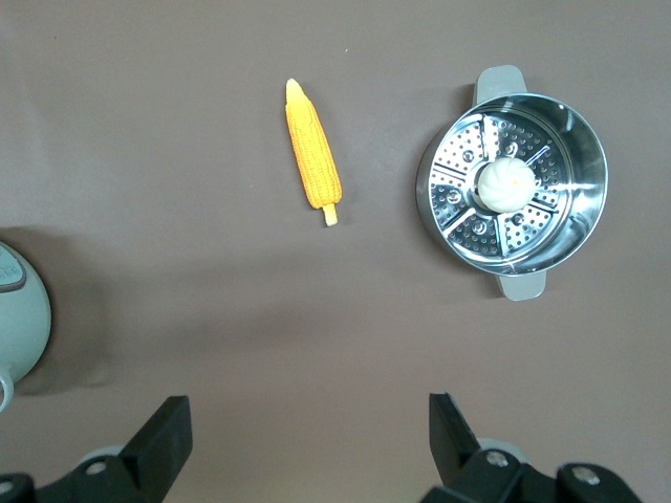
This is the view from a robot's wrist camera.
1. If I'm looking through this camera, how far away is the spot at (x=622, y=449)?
That's 25.9in.
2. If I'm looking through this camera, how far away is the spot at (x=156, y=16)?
That's 22.2in.
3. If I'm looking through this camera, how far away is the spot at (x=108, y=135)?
That's 22.9in.
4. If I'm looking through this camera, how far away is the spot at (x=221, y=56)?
That's 22.5in.
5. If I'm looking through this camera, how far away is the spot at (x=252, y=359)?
That's 24.8in.
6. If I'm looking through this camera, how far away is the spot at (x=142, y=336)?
That's 24.5in.
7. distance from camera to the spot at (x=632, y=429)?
About 25.7in from the camera.
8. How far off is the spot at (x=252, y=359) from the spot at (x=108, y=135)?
Just about 15.5in.
